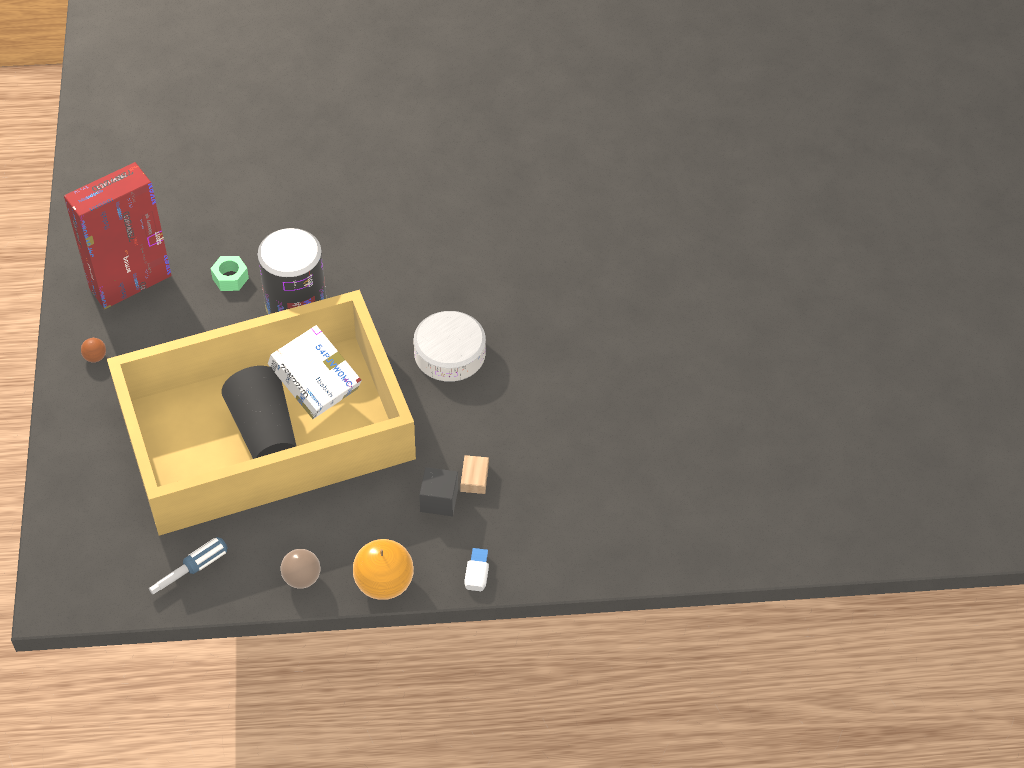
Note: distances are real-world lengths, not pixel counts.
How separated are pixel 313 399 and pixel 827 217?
71.4 centimetres

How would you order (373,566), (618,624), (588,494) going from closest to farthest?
(373,566) < (588,494) < (618,624)

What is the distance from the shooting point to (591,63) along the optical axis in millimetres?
2415

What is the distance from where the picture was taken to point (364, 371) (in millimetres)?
2100

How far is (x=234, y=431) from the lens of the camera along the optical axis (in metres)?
2.046

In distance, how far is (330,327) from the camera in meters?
2.096

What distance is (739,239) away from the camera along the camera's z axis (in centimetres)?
223.5

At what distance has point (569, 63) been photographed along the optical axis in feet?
7.920

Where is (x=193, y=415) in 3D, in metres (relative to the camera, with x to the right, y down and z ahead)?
(-0.369, 0.037, 2.058)

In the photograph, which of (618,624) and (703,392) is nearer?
(703,392)

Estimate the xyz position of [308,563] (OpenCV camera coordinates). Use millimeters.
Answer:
(-218, 192, 1903)

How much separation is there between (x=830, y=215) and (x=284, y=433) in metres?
0.766

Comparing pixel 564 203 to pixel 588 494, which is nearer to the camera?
pixel 588 494

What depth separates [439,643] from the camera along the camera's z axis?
105.56 inches

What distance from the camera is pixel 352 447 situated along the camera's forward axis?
1.967m

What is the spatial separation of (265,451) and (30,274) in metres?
1.279

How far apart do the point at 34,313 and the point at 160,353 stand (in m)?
1.101
